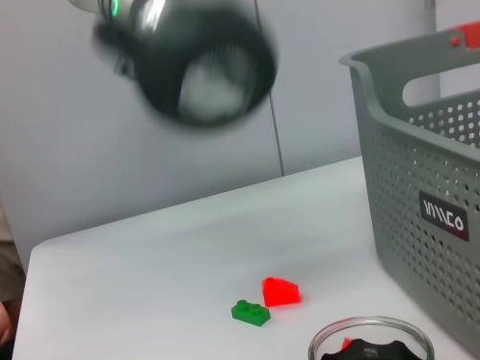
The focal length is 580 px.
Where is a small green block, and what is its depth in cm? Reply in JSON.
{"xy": [246, 312], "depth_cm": 51.7}
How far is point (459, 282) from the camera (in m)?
0.408
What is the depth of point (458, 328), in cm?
42.5
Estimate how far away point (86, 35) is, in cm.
75.5
